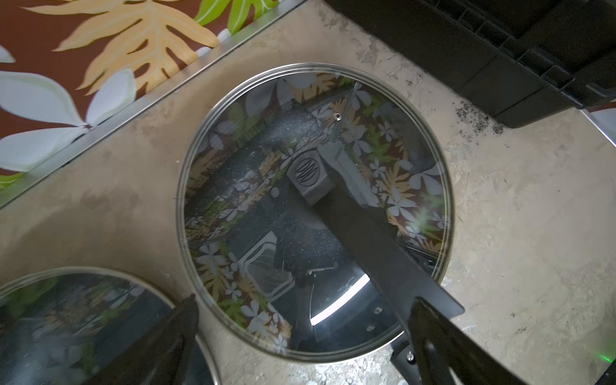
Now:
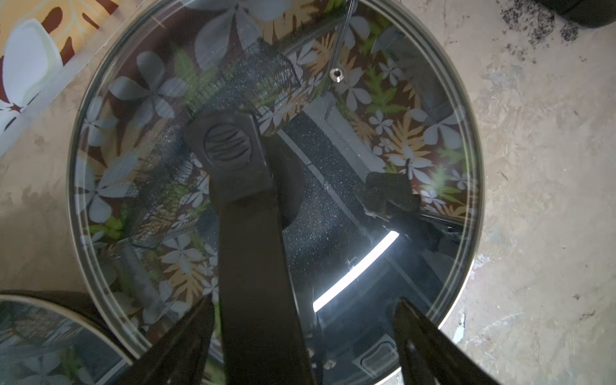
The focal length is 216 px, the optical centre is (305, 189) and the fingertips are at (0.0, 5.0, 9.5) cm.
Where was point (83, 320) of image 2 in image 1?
[153, 288]
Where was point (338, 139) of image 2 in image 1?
[346, 176]
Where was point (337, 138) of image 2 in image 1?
[345, 175]
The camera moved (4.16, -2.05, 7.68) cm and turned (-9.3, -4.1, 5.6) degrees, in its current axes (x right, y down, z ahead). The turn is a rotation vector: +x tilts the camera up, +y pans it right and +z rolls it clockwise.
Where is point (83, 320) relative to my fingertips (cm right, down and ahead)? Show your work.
Same point in image 1: (153, 288)
Lens distortion: small
With the camera's turn undone = (153, 288) rotated by (9.3, 4.1, -5.6) degrees = (191, 257)
Shift in x = 191 − 83 = 108 px
Pixels from centre = 191 − 305 = -114 px
Depth = (focal length × move right − pixels from centre × move ahead) / shift = (216 × 4.16 − (-114) × 7.68) / 108 = (898.56 − (-875.52)) / 108 = 1774.08 / 108 = 16.4 cm
Right of the camera ≈ -17.0 cm
Down from the camera ≈ 9.3 cm
Offset = (right, down, depth) − fingertips = (-17.0, 9.3, 16.4) − (0.0, 5.0, 9.5) = (-17.0, 4.3, 6.9) cm
If I closed now, would that point be between the fingertips? no
